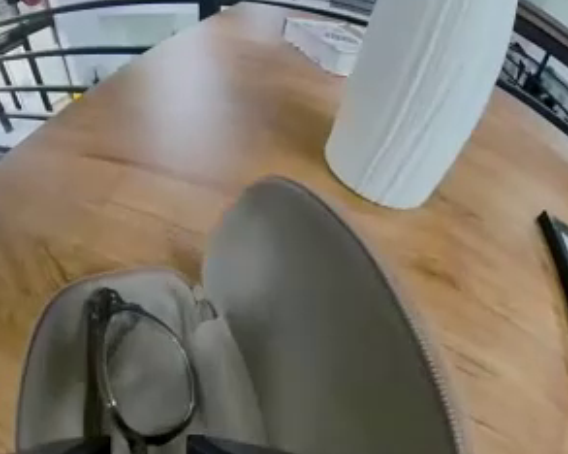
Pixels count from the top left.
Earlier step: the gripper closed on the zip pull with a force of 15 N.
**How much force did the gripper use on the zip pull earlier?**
The gripper used a force of 15 N on the zip pull.

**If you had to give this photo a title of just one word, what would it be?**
Eyewear

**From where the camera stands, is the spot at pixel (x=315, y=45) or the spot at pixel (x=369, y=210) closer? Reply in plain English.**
Of the spot at pixel (x=315, y=45) and the spot at pixel (x=369, y=210), the one in front from the camera's view is the spot at pixel (x=369, y=210).

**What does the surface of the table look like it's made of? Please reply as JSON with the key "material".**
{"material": "wood"}

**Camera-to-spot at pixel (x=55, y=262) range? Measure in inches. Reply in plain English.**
The spot at pixel (x=55, y=262) appears at a camera distance of 6.0 inches.

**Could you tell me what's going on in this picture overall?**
An open grey zippered case sits on a table with a pair of dark-framed glasses in it. Behind it stand a tall white ribbed vessel that looks like a vase and a small white box. Black railings are visible beyond the table's edge.

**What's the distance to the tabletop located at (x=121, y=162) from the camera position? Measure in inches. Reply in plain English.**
Relative to the camera, the tabletop located at (x=121, y=162) sits at a depth of 8.9 inches.

